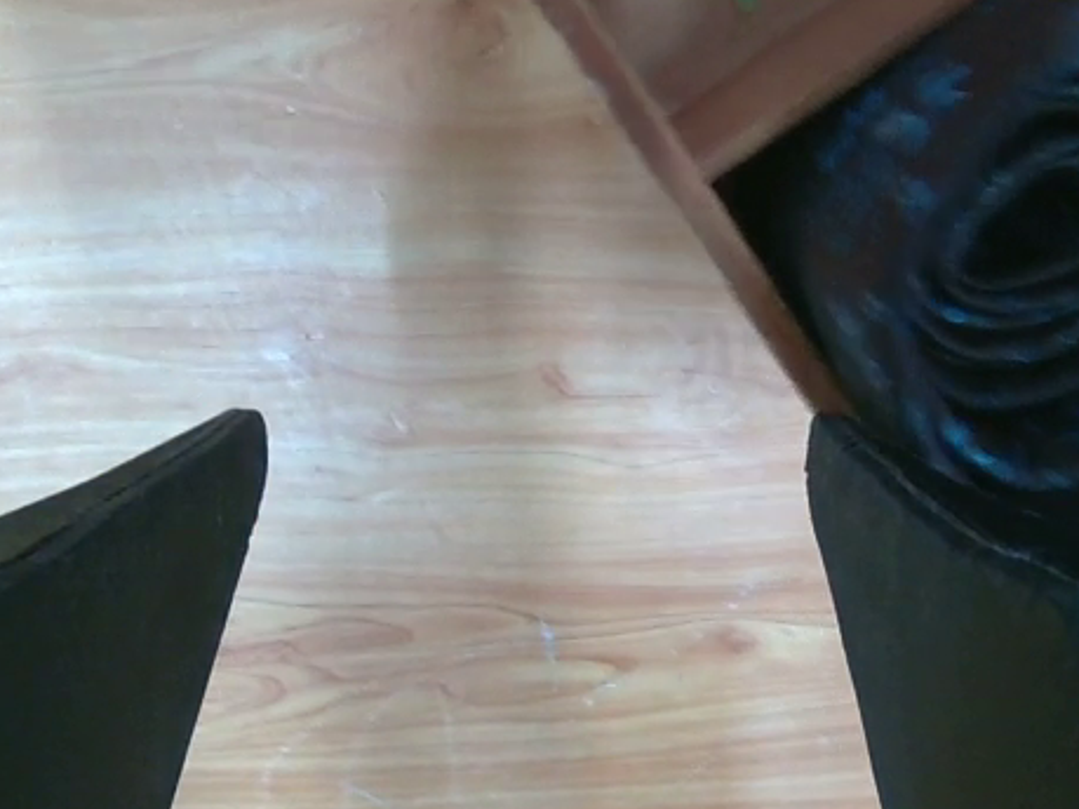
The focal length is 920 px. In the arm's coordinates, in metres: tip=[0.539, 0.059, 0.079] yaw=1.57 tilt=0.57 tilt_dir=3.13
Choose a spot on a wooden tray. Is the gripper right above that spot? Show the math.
Wooden tray: at (602, 17)
Going straight down, the gripper lands at: (539, 338)
Offset right in the picture ≈ 0.013 m
Offset up in the picture ≈ 0.065 m
Picture right, in the arm's axes = (cos(yaw), sin(yaw)) = (cos(1.57), sin(1.57)) = (0.001, 1.000)
Picture up, in the arm's axes = (-sin(yaw), cos(yaw)) = (-1.000, 0.001)
Move = offset right × picture right + offset up × picture up = 0.013 × (0.001, 1.000) + 0.065 × (-1.000, 0.001) = (-0.065, 0.013) m
Goal = tip + move = (0.539, 0.059) + (-0.065, 0.013) = (0.474, 0.072) m
Distance to move = √((-0.065)² + 0.013²) = 0.066 m
Lined up (within 0.02 m)? 0.066 ≥ 0.02, so no
